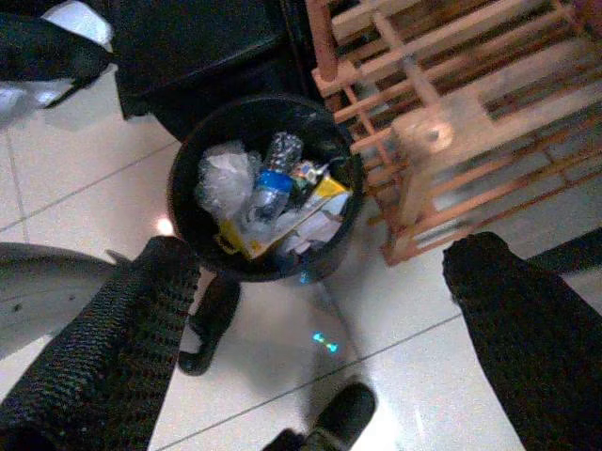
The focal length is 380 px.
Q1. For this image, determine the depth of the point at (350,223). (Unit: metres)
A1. The point at (350,223) sits about 0.483 m away.

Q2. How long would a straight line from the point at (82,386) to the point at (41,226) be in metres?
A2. It's about 0.970 m.

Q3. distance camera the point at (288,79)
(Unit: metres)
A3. 0.631 m from the camera.

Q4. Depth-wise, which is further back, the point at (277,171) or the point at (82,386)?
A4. The point at (277,171) sits farther back.

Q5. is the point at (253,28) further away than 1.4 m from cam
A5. No

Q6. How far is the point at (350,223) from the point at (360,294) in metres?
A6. It comes to 0.231 m.

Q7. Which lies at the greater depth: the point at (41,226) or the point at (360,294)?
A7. The point at (41,226) is more distant.

